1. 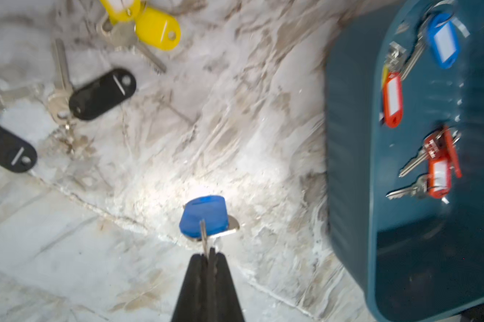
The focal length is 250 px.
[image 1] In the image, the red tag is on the right.
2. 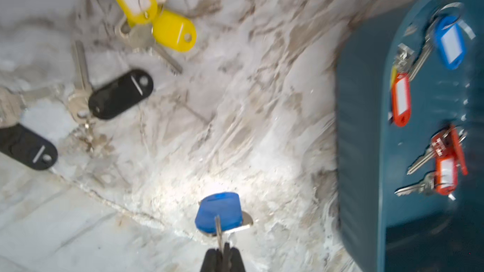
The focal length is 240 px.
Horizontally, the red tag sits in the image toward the right.
